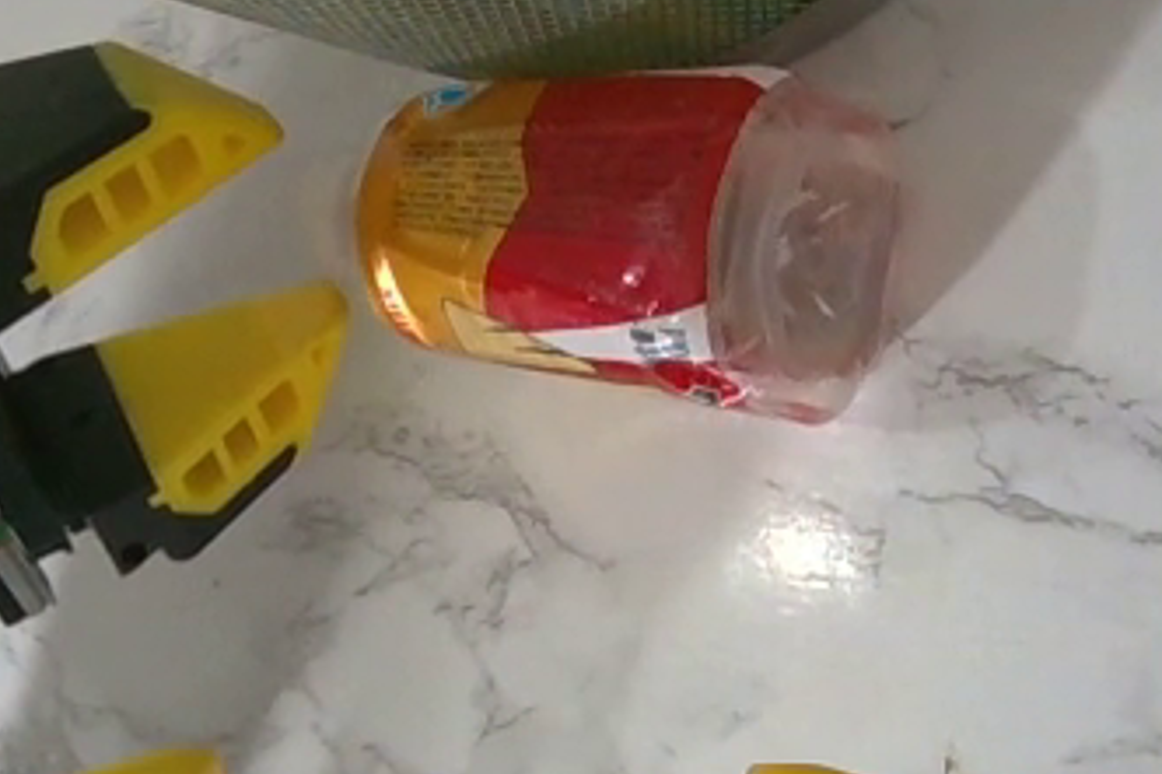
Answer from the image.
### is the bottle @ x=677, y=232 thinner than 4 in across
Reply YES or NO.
YES

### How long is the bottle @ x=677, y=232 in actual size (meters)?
0.102 m

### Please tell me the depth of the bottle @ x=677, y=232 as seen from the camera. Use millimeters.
220 mm

